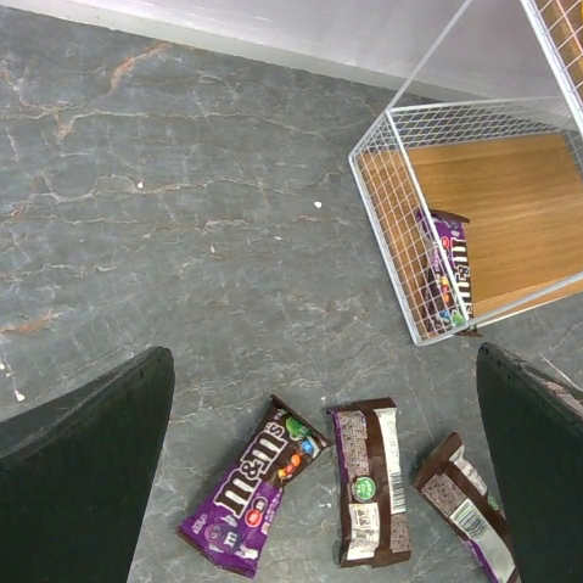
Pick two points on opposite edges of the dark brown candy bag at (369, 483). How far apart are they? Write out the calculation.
True size ≈ 5.0 cm
Endpoints: (341, 485), (401, 481)
Size in the image = √((401 - 341)² + (485 - 481)²) = 60 px
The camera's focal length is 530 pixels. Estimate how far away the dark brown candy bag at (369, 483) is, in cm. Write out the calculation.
Depth = focal length · true size / size in the image = 530 · 5.0 / 60 = 44.2 cm
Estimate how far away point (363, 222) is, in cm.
50.8
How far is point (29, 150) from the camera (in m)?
0.410
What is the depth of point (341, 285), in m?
0.479
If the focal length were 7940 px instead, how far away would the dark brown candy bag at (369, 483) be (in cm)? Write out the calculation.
Depth = focal length · true size / size in the image = 7940 · 5.0 / 60 = 661.7 cm
